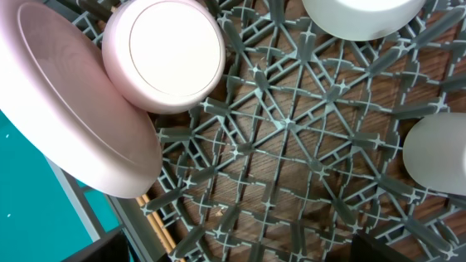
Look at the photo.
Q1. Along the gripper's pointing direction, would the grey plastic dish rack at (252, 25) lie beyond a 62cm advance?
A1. No.

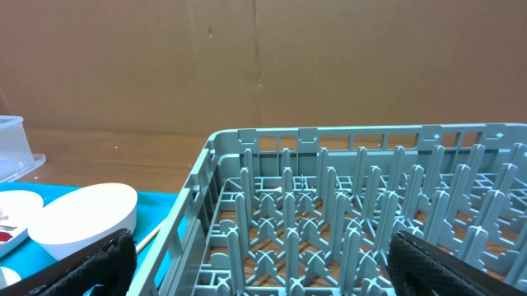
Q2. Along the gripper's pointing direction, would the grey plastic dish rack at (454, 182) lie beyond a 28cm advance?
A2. No.

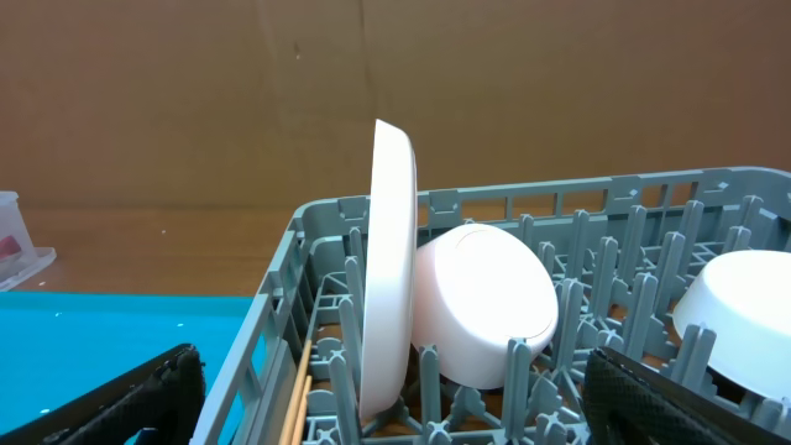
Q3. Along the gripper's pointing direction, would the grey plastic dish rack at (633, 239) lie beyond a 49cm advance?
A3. No.

